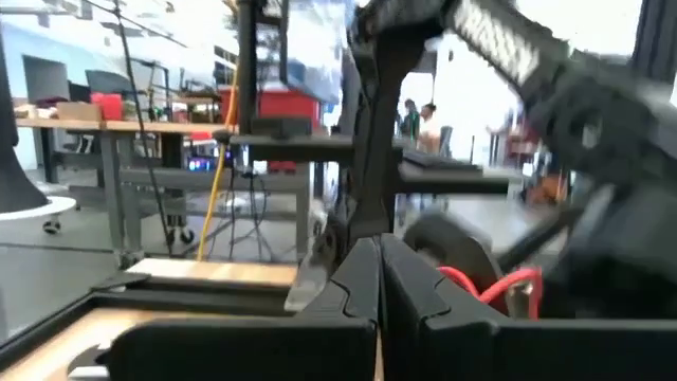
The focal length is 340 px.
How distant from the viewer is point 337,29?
1.199 meters

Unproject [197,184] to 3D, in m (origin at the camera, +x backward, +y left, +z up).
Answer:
(-2.263, 0.955, 0.062)

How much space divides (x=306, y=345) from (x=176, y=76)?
18.429 feet

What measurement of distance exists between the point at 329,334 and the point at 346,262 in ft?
0.159

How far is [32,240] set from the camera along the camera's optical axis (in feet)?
9.169

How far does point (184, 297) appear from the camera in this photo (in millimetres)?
503

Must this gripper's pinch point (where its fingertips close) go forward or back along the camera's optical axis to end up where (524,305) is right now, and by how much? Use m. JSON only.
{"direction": "forward", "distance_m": 0.053}

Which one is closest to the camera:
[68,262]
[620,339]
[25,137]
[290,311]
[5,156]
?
[620,339]

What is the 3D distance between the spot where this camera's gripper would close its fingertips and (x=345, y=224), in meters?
0.318

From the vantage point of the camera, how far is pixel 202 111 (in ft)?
7.382

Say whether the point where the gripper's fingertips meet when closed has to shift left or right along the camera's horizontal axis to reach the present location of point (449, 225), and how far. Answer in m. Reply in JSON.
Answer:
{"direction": "right", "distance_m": 0.047}

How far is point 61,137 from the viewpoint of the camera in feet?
9.949

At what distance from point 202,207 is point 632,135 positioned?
105.52 inches

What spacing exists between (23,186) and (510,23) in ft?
6.104

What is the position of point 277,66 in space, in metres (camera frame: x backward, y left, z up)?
(-0.754, 0.141, 0.282)

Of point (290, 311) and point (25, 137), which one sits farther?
point (25, 137)

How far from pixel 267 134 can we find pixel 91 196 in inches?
109.39

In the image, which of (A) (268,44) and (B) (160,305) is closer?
(B) (160,305)

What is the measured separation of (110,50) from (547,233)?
5.633m

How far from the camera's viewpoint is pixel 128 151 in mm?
2256

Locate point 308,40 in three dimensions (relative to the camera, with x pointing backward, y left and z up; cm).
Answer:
(-88.4, 8.6, 39.7)

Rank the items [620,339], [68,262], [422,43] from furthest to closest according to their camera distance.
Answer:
1. [68,262]
2. [422,43]
3. [620,339]

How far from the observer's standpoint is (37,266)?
2.341 meters

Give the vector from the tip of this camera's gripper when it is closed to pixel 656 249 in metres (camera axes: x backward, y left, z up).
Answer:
(-0.024, -0.114, -0.003)

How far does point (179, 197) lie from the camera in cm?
261.0

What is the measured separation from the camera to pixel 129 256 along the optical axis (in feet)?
7.710

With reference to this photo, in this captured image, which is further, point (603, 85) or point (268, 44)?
point (268, 44)
